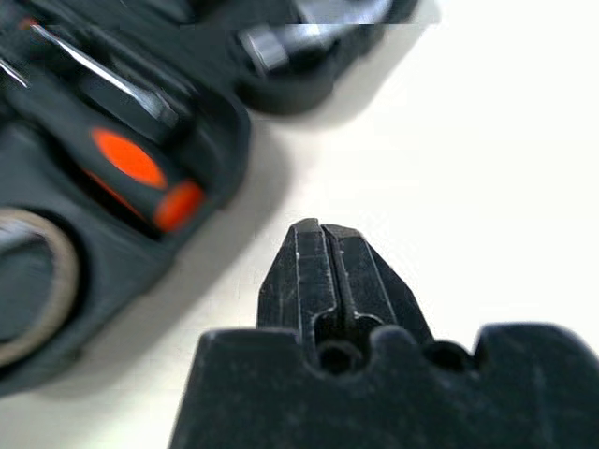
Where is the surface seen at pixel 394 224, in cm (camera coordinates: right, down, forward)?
(4.3, 0.1, 16.1)

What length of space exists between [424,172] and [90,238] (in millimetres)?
143

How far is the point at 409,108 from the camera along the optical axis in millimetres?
184

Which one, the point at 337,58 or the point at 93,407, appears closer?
the point at 93,407

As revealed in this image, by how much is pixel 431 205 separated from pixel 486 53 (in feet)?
0.332

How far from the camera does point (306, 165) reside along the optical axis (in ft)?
0.556

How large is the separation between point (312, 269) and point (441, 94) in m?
0.153

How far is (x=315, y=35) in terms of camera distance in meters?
0.177

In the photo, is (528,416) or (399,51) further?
(399,51)

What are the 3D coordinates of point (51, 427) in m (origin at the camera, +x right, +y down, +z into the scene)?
(-0.085, 0.071, 0.126)

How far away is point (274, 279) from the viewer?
0.078 meters

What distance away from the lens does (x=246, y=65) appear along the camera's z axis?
0.556 ft

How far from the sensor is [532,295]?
0.152m

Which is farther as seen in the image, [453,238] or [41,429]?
[453,238]

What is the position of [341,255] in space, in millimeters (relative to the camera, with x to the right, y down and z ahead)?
(10, 7, 81)

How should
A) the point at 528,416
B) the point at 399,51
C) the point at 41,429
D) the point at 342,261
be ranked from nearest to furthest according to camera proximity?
the point at 528,416
the point at 342,261
the point at 41,429
the point at 399,51

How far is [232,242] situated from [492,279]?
109 millimetres

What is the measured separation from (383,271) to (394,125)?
121mm

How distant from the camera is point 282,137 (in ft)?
0.571

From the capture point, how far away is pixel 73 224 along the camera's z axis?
0.455ft

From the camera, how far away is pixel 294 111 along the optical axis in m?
0.177

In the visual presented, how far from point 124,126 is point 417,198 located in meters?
0.130

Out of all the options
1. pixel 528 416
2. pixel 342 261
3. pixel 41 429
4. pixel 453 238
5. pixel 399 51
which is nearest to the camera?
pixel 528 416
